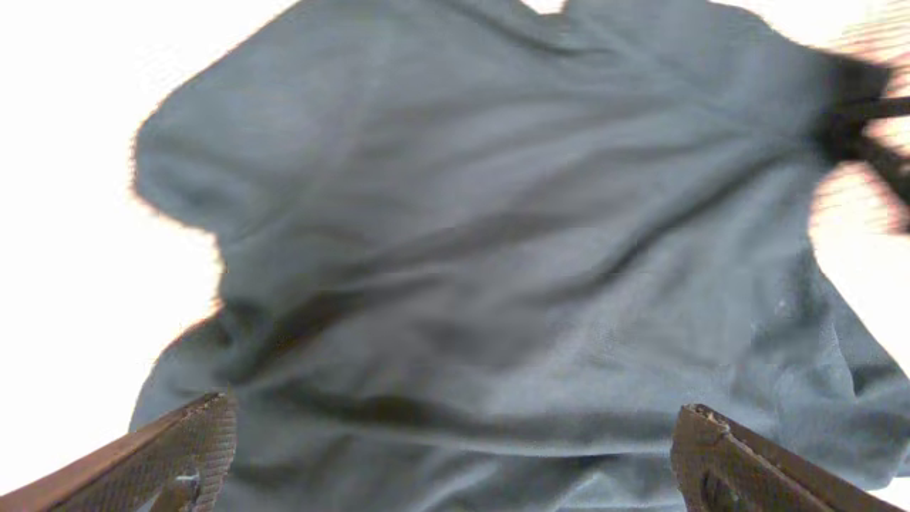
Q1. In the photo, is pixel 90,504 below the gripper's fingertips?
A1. yes

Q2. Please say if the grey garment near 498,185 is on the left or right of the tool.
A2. right

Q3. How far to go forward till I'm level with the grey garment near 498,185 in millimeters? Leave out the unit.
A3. 205

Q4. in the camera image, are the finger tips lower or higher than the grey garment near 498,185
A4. lower

